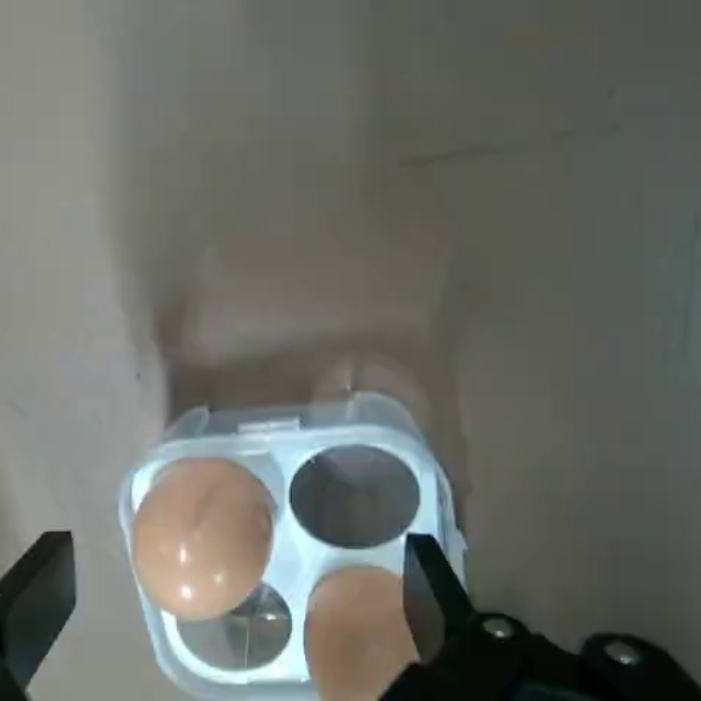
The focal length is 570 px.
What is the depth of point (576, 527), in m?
0.205
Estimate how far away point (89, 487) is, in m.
0.221
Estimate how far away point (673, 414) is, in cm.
18.9
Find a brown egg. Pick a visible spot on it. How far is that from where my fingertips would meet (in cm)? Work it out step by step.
Where the fingertips would meet: pixel (242, 542), depth: about 15.6 cm
Brown egg: pixel (203, 522), depth: about 16.1 cm
Forward = object depth - fingertip depth = 16.1 - 15.6 = 0.5 cm
Right of the fingertips: about -1.1 cm
Down from the fingertips: about -0.4 cm
Distance = sqrt(forward^2 + right^2 + down^2) = sqrt(0.5^2 + (-1.1)^2 + (-0.4)^2) = 1.3 cm
